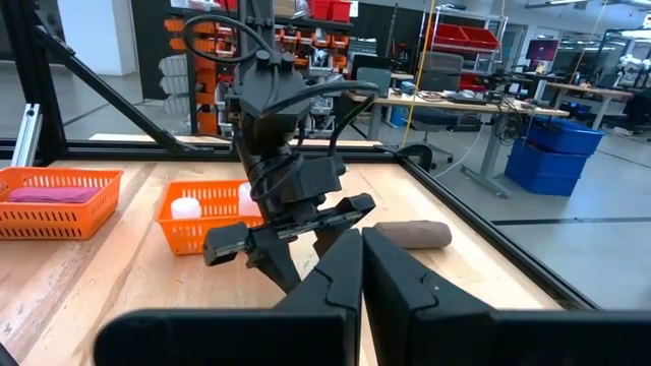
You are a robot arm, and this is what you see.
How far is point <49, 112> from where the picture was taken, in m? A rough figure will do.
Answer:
Approximately 0.6 m
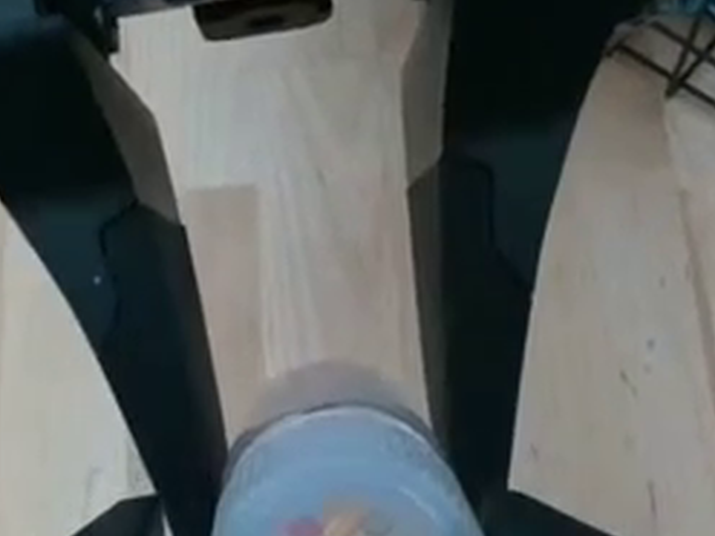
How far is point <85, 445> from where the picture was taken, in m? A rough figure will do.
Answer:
Approximately 0.3 m
